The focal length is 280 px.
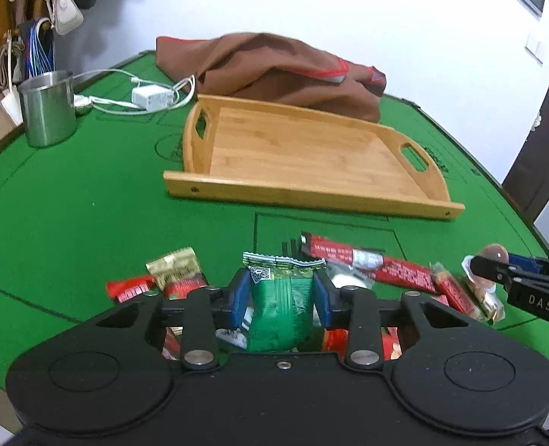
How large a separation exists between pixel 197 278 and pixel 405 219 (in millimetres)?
257

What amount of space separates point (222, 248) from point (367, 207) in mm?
170

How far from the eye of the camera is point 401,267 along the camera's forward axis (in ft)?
0.787

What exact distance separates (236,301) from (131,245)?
0.512ft

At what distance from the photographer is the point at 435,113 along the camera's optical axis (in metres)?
0.943

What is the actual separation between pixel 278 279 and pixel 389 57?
38.87 inches

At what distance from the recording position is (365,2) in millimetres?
679

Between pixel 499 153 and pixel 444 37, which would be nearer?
pixel 444 37

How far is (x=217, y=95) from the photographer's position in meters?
0.443

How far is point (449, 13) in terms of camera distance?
0.661 meters

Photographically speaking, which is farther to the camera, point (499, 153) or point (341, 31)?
point (499, 153)

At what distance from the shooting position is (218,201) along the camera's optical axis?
0.925 ft

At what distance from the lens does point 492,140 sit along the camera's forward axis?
1008mm

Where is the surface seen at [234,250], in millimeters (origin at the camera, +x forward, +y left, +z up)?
(240, 34, -24)

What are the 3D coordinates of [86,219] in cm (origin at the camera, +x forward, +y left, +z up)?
(22.6, 17.9, 0.1)

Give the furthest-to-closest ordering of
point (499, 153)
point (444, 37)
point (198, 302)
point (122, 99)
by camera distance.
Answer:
point (499, 153) → point (444, 37) → point (122, 99) → point (198, 302)

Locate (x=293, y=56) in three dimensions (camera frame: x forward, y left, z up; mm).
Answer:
(461, -34, 309)

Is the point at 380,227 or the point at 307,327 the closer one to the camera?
the point at 307,327

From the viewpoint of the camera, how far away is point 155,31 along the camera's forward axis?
727 millimetres

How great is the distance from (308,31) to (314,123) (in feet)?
1.760

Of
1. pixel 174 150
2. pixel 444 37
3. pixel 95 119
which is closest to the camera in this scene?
pixel 174 150

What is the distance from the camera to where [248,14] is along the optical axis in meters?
0.718

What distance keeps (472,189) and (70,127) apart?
707mm
